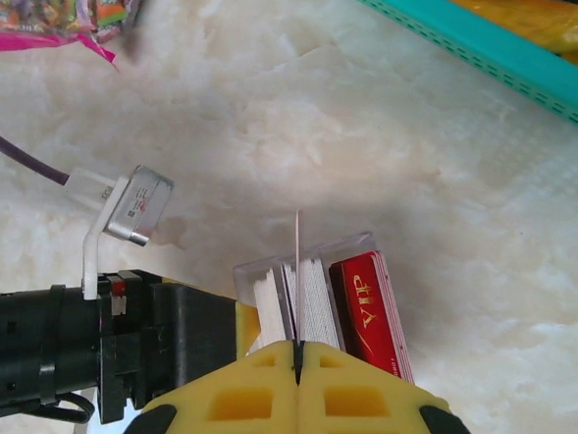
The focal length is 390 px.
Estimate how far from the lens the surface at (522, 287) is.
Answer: 23.4 cm.
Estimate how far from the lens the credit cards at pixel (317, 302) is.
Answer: 20.9 cm.
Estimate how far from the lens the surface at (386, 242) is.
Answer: 26.8 cm.
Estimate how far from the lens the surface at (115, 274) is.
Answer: 24.4 cm.
